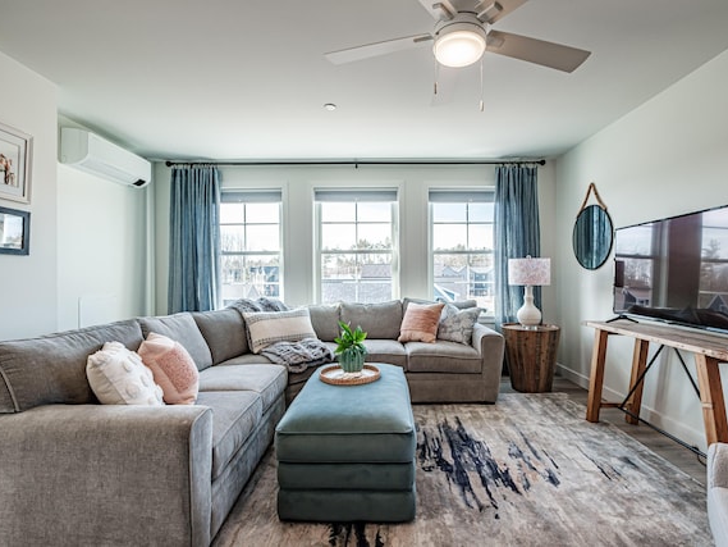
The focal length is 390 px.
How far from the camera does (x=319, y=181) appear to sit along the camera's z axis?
4602 millimetres

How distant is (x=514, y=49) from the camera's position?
5.61 ft

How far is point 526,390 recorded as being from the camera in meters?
3.74

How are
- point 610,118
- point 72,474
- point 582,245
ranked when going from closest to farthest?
point 72,474 → point 610,118 → point 582,245

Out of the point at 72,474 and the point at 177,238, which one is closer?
the point at 72,474

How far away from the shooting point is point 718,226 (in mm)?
2107

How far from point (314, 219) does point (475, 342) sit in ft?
7.52

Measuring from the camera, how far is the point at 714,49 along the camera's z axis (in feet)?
7.45

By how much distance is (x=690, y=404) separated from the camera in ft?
8.46

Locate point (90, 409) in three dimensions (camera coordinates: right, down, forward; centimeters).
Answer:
(-110, 55, 161)

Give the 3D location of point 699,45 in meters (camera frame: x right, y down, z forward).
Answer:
(1.94, -1.31, 2.22)

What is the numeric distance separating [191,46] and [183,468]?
221cm

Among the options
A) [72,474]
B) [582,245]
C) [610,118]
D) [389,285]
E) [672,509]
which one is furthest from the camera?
[389,285]

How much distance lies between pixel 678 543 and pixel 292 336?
2852 millimetres

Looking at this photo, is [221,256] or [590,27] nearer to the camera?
[590,27]

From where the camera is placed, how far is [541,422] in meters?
3.00

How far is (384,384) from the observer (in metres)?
2.42

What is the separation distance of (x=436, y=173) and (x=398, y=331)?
6.26ft

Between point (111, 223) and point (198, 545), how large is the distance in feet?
11.4

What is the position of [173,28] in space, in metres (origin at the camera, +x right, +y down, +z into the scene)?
(-1.02, -1.30, 2.12)

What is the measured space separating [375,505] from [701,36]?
3008 millimetres

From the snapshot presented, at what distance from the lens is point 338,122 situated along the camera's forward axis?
3398mm

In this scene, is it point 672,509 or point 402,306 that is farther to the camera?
point 402,306
